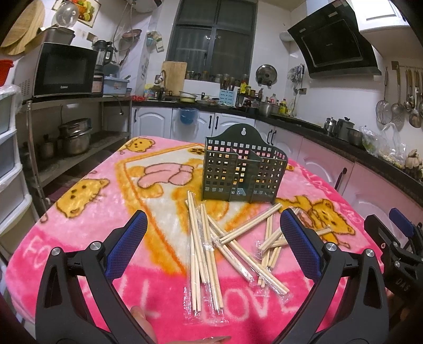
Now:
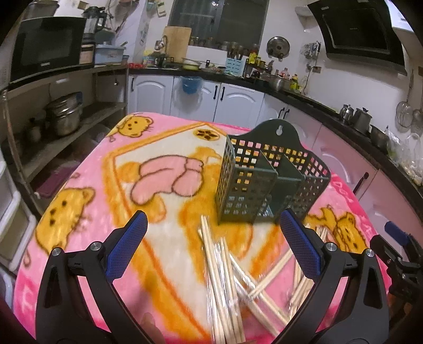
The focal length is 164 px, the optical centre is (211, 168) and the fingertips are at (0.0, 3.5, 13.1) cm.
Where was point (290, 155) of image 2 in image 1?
[256, 150]
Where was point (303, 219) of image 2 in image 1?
[274, 200]
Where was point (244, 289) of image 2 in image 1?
[218, 236]
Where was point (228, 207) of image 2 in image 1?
[207, 186]
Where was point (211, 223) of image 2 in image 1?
[195, 198]
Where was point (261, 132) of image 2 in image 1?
[229, 133]
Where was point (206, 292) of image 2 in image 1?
[188, 238]
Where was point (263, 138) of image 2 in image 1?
[232, 138]
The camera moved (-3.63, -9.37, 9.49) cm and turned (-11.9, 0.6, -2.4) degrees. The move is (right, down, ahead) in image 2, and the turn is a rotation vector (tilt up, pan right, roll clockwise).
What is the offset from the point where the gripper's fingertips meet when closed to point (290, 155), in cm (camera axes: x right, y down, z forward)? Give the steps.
Same point in image 1: (256, 150)
Lens distortion: small
With the camera's turn undone = (256, 150) rotated by (11.9, -0.6, 2.4) degrees = (258, 116)
Parallax in y = 116 - 155 = -39 px
Pixels from centre = 116 - 168 = -52 px
Depth = (focal length * move down - pixels from centre * move ahead) / parallax = (164 * (-9.37) - (-52) * 9.49) / (-39) = (-1536.68 - (-493.48)) / (-39) = -1043.2 / (-39) = 26.7 cm
Right of the camera: about 14.1 cm
Down from the camera: about -2.3 cm
From the fingertips = (right, down, depth) - fingertips = (14.1, -2.3, 26.7) - (0.0, 3.5, 13.1) = (14.1, -5.8, 13.6) cm
Between the fingers? no
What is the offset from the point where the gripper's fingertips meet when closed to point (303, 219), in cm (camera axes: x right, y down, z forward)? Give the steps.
Same point in image 1: (274, 200)
Lens distortion: too large to triangulate
Depth: about 26.8 cm
Right of the camera: about 17.8 cm
Down from the camera: about 9.7 cm
From the fingertips = (right, down, depth) - fingertips = (17.8, 9.7, 26.8) - (0.0, 3.5, 13.1) = (17.8, 6.2, 13.7) cm
Between the fingers? no
